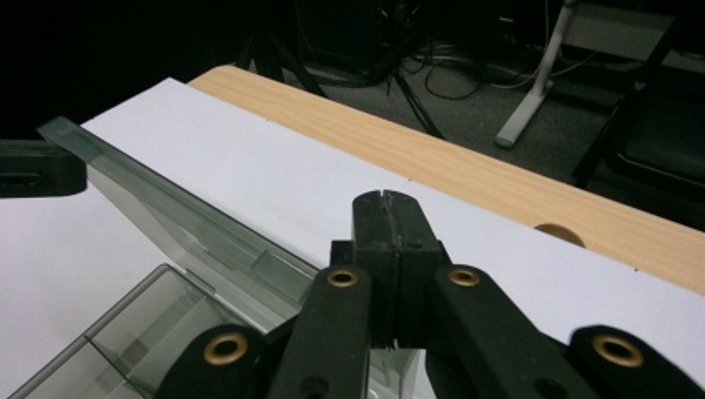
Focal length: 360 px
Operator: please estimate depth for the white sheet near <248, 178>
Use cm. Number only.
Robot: 37.9
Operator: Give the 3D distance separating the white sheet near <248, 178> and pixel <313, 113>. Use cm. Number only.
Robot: 15.2
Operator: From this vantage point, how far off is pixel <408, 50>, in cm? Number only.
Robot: 173.8
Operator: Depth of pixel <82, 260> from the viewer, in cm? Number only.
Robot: 31.9
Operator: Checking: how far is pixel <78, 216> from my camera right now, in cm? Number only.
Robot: 35.2
